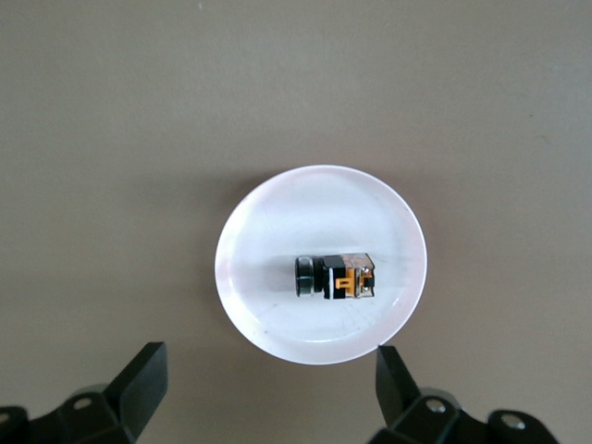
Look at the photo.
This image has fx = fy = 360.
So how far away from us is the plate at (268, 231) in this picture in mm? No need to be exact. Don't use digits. Three hundred eighteen millimetres
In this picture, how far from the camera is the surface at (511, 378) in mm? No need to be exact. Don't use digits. Three hundred sixty-six millimetres
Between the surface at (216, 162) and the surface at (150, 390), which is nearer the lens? The surface at (150, 390)
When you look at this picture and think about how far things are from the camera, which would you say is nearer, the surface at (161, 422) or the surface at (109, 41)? The surface at (109, 41)
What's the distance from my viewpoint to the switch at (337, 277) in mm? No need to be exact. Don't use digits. Two hundred ninety-five millimetres
